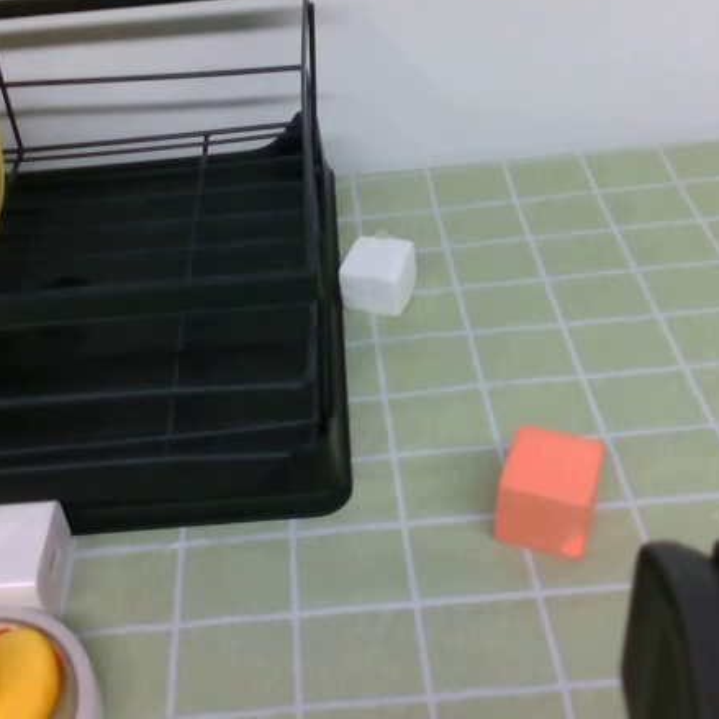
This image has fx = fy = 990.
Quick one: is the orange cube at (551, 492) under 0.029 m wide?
No.
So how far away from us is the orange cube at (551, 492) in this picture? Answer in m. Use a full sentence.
The range from the camera to the orange cube at (551, 492) is 0.42 m.
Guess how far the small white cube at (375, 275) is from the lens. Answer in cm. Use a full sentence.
The small white cube at (375, 275) lies at roughly 57 cm from the camera.
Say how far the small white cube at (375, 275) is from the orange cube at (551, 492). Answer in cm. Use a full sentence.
Taking depth into account, the small white cube at (375, 275) and the orange cube at (551, 492) are 19 cm apart.
